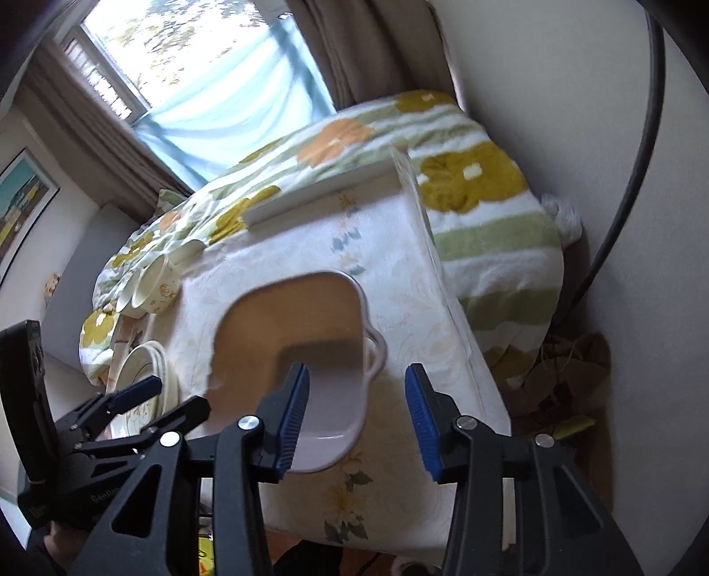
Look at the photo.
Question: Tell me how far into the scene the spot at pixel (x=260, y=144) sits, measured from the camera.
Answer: 1.312 meters.

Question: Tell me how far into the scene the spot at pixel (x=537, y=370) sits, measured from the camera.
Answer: 0.519 meters.

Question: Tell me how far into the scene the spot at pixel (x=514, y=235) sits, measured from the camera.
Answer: 0.418 meters.

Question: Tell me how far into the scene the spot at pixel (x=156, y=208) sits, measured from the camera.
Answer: 1.387 meters.

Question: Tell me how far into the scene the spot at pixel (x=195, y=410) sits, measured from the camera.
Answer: 0.133 meters.

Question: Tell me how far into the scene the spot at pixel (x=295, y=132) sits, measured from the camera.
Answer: 0.989 meters.

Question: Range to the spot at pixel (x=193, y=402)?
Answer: 0.134 meters.

